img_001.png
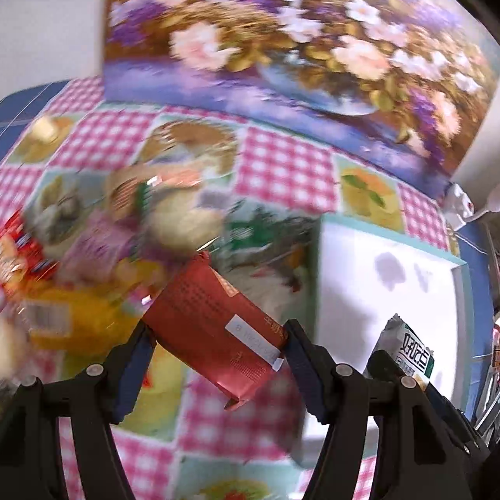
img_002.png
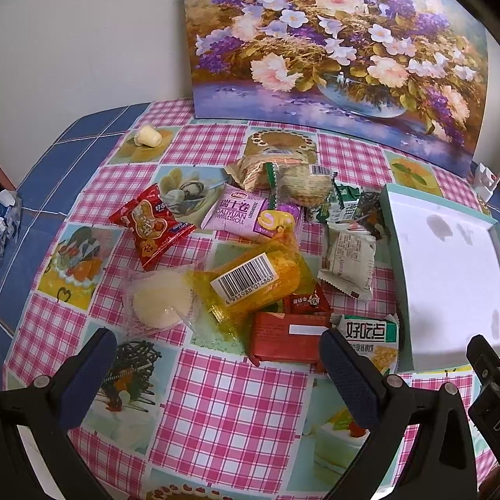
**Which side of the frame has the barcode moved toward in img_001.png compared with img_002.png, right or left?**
left

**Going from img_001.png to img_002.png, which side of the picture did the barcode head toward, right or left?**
right

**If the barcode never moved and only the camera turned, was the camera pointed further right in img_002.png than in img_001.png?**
no

